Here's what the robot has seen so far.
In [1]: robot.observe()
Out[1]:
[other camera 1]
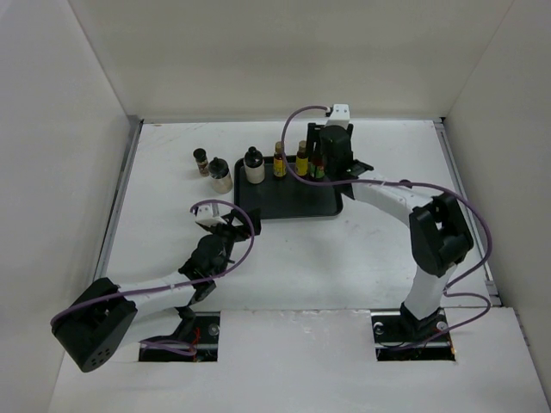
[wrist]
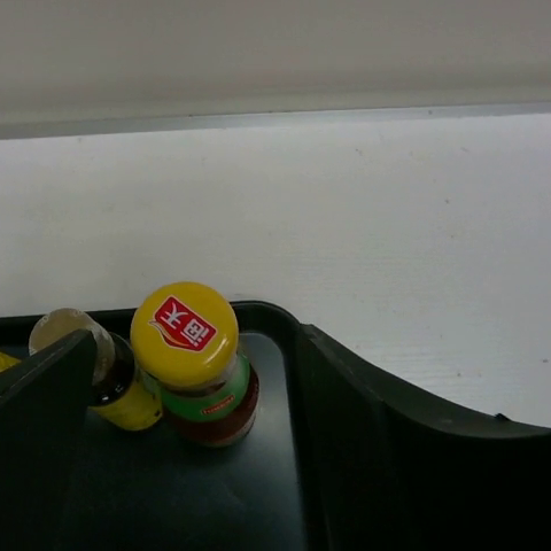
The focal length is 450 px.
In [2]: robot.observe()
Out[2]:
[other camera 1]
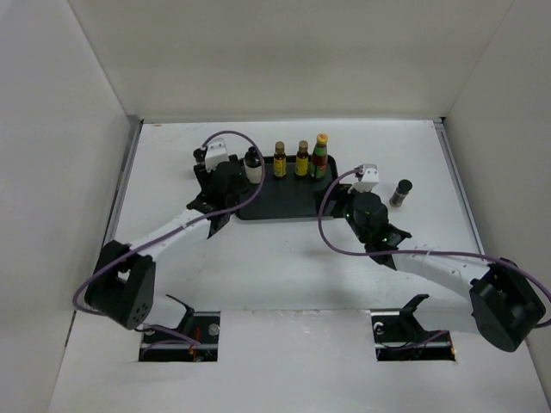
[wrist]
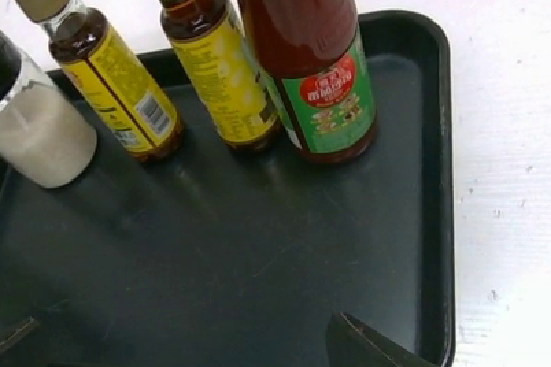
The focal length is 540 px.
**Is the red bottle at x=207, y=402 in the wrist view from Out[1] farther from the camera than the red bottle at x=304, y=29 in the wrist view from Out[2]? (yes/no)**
No

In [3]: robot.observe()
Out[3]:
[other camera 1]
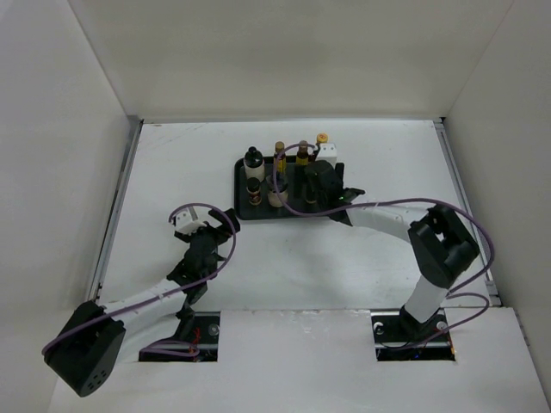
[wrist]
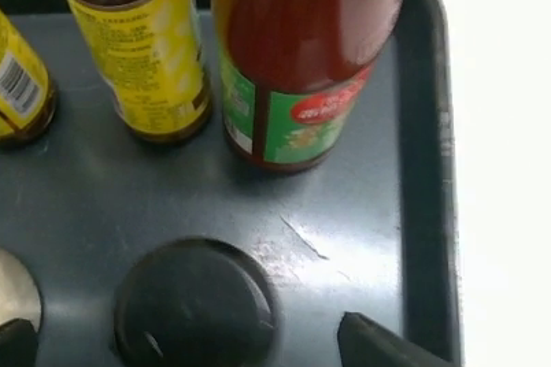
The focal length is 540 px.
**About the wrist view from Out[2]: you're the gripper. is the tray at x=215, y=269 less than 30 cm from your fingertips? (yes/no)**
Yes

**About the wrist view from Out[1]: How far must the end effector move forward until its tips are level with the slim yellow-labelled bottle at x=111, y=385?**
1.7 cm

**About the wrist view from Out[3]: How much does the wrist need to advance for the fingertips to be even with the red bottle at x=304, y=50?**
4.9 cm

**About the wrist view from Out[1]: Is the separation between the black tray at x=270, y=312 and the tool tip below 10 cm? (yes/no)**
No

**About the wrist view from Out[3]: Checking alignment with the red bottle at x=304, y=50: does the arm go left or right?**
Right

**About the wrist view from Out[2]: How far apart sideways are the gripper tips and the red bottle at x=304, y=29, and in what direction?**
Right: 5.0 cm

